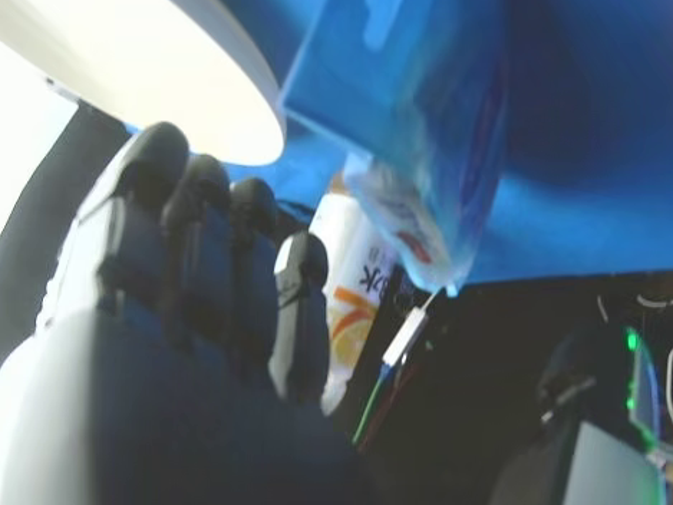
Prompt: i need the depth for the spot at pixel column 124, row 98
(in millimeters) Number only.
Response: 318

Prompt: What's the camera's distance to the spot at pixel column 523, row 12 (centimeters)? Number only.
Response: 14.2

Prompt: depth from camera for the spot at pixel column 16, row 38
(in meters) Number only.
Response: 0.283

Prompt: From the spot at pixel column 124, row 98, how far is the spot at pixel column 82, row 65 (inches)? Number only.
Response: 1.1

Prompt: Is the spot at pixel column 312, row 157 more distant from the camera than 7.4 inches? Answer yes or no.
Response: Yes

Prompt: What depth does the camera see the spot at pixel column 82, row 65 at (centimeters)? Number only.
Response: 30.3

